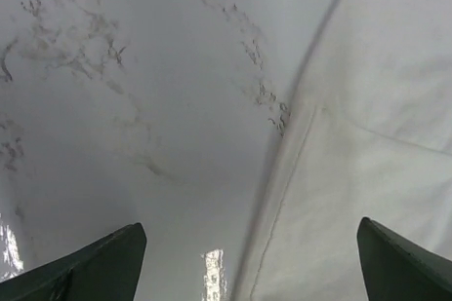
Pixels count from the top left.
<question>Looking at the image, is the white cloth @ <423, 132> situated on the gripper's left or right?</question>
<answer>Going by the photo, right.</answer>
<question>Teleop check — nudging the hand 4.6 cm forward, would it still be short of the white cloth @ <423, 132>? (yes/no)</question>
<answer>Yes</answer>
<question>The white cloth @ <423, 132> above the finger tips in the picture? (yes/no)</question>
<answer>Yes.</answer>
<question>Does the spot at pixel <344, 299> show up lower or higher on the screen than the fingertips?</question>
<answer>In the image, the spot at pixel <344, 299> appears lower than the fingertips.</answer>
